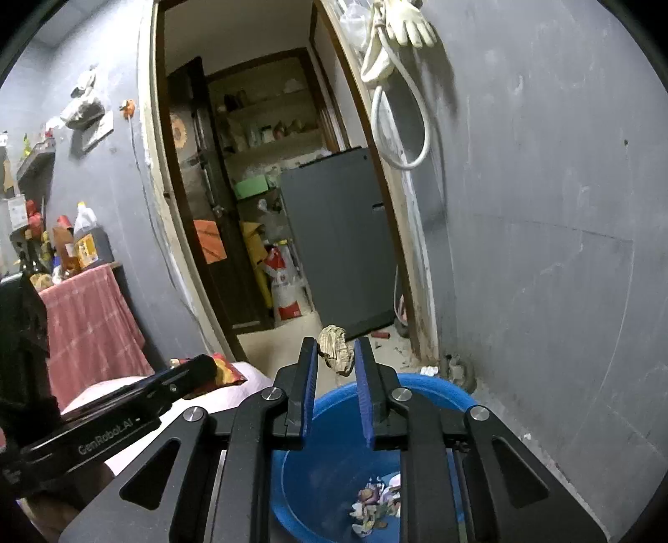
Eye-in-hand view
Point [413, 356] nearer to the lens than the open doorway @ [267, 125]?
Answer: yes
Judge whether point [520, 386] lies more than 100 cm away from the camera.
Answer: no
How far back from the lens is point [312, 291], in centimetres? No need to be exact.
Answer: 114 cm or so.
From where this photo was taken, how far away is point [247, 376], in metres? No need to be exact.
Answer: 0.33 m from the camera.
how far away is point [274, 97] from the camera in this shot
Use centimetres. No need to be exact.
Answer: About 163 cm.
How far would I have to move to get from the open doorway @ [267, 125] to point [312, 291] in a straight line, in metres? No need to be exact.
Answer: Just about 1.44 m.
